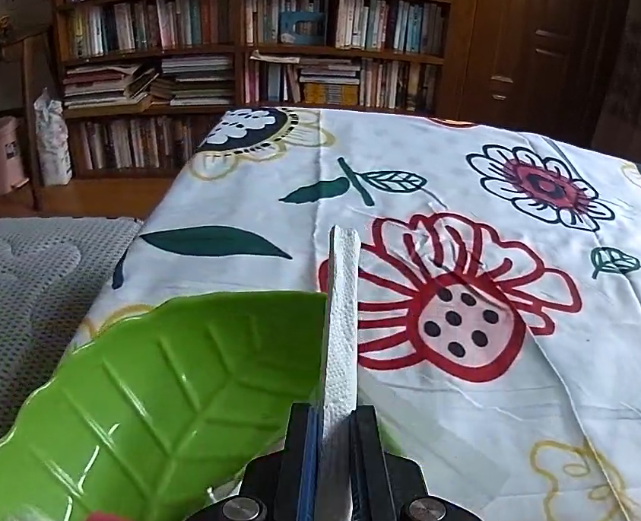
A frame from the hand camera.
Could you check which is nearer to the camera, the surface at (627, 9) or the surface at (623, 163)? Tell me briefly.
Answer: Looks like the surface at (623, 163).
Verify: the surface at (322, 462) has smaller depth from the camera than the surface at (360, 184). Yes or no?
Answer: Yes
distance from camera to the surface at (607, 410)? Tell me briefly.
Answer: Around 22.2 cm.
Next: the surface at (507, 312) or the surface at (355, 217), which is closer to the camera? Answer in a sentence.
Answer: The surface at (507, 312) is closest.
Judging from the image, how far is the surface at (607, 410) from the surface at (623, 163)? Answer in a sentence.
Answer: They're about 40.3 cm apart.
